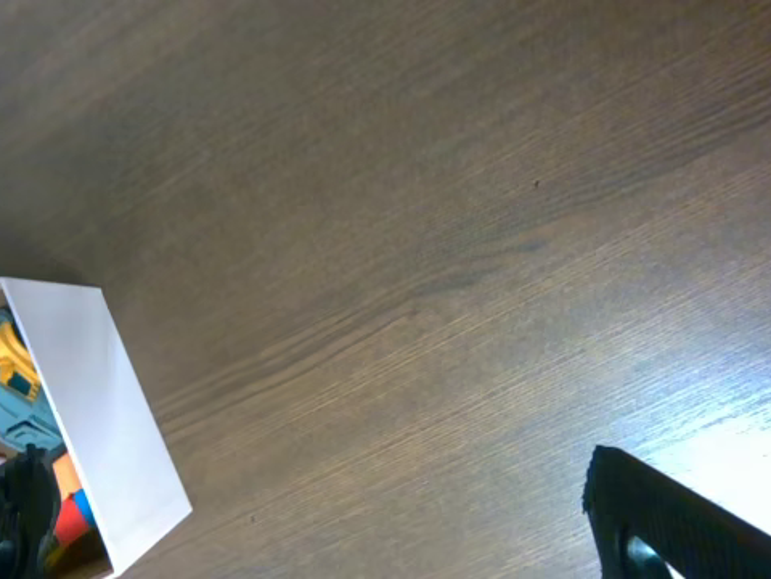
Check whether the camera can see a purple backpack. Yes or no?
no
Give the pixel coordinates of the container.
<105, 401>
